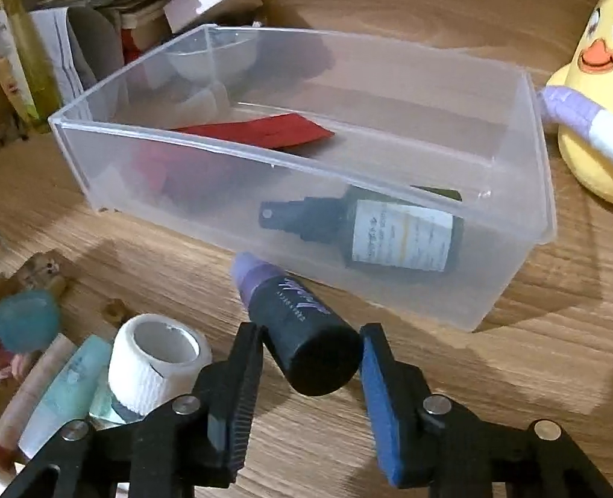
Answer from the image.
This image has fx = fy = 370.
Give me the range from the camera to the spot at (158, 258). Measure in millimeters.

It's about 203 millimeters away.

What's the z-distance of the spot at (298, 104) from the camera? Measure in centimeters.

Estimated at 29 centimeters.

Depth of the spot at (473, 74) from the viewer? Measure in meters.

Depth: 0.21 meters.

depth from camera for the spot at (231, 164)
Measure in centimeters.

About 14 centimeters.

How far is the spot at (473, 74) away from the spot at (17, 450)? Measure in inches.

~13 inches

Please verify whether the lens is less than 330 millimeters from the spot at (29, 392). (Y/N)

Y

